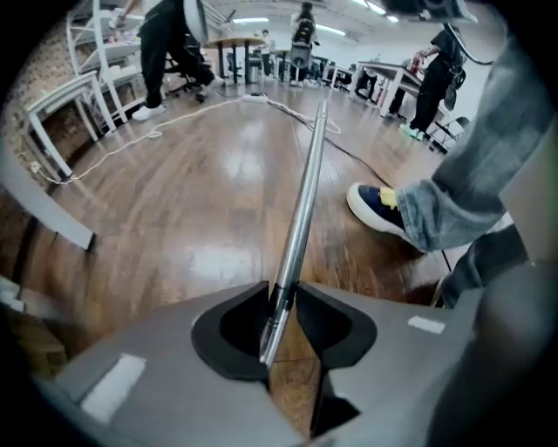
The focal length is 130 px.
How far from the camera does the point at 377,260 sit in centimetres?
21.3

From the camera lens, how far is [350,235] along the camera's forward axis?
9.28 inches

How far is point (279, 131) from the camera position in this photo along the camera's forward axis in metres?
0.436

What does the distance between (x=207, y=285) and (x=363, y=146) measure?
679 millimetres

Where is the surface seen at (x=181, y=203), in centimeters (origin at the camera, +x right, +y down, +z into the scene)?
(-21.2, -3.6, 24.1)

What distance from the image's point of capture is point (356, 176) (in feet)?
1.083

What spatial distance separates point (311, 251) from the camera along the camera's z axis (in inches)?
8.48

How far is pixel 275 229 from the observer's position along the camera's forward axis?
9.17 inches

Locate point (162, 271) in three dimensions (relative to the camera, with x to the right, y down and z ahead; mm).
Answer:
(-204, 87, 173)

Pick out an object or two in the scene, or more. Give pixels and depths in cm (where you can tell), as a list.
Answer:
- dark shoe (380, 205): 21.9 cm
- handle (302, 200)

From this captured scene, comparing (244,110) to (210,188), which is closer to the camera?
(210,188)

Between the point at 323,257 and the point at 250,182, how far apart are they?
21.5cm

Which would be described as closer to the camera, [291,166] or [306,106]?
[291,166]

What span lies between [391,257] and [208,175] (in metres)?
0.450

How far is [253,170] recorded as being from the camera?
30.6cm

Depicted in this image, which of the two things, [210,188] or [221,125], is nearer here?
[210,188]

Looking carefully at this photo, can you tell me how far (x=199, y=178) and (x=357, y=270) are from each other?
0.389 meters

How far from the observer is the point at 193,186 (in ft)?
0.875
